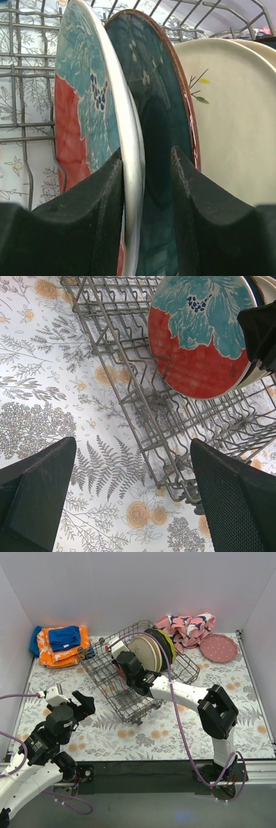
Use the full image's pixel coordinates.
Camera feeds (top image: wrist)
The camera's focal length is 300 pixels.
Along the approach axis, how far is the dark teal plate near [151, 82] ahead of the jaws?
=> 5.1 centimeters
